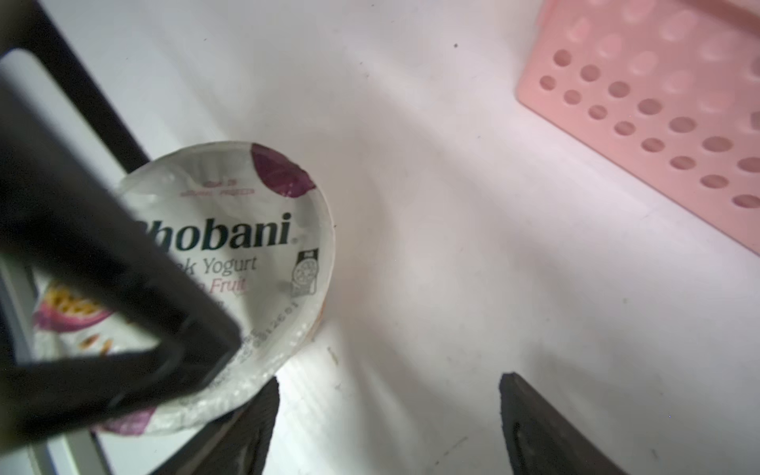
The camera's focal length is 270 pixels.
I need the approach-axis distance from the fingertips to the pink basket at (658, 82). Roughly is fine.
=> 7 centimetres
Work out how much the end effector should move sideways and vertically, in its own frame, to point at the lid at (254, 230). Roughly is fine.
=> 5 centimetres left and 5 centimetres up
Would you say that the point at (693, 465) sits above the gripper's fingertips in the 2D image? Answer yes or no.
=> No
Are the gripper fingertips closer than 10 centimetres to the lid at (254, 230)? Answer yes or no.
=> Yes
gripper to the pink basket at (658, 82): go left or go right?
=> Right
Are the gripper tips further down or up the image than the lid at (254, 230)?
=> Down
